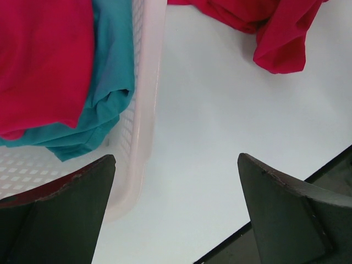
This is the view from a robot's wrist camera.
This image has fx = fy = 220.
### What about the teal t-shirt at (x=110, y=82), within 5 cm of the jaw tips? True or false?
false

